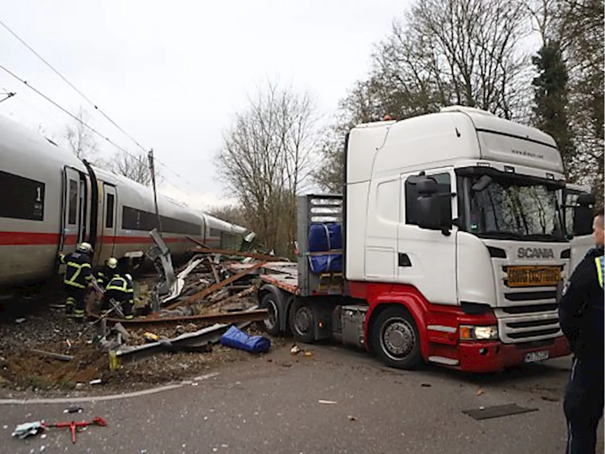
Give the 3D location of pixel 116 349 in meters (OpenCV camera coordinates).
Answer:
(-2.40, 1.58, 7.12)

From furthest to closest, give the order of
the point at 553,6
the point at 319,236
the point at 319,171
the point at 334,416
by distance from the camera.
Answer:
the point at 319,171 → the point at 553,6 → the point at 319,236 → the point at 334,416

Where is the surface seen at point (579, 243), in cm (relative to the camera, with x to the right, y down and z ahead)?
(421, 25, 837)

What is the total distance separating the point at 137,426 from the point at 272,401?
142cm

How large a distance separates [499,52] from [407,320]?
2407 cm

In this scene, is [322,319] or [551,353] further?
[322,319]

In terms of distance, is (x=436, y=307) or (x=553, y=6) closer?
(x=436, y=307)

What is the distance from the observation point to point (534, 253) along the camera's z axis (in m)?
6.36

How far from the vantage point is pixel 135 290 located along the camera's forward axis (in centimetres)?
1332

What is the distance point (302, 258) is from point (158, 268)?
20.0ft

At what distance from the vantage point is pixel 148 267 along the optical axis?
1936 cm

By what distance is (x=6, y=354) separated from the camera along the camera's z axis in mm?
7402

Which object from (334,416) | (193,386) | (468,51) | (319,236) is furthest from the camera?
(468,51)

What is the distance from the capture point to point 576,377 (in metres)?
3.47

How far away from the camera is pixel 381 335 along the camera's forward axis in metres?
7.19

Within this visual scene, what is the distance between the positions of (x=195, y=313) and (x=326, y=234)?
4.00m

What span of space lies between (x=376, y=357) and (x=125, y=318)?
4.60 meters

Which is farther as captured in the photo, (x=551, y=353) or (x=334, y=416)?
(x=551, y=353)

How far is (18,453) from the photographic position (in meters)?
4.18

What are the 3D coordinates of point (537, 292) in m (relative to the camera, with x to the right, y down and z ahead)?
(2.74, 0.76, 6.42)

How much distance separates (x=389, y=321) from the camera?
7078 millimetres

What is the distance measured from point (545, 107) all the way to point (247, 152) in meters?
17.6

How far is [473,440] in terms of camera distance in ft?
15.2
